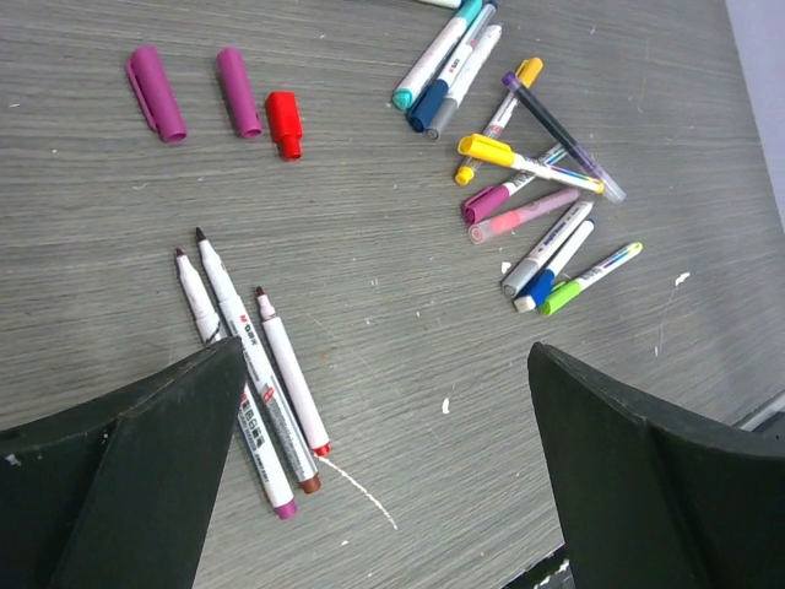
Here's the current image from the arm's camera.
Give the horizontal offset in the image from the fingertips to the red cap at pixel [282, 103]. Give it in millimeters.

left 55 mm

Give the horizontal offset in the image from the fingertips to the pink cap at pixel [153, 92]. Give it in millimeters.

left 106 mm

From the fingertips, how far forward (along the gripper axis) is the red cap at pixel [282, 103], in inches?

5.9 in

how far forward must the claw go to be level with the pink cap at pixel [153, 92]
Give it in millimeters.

125 mm

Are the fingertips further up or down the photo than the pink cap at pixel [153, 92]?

down

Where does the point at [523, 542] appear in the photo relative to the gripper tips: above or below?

below

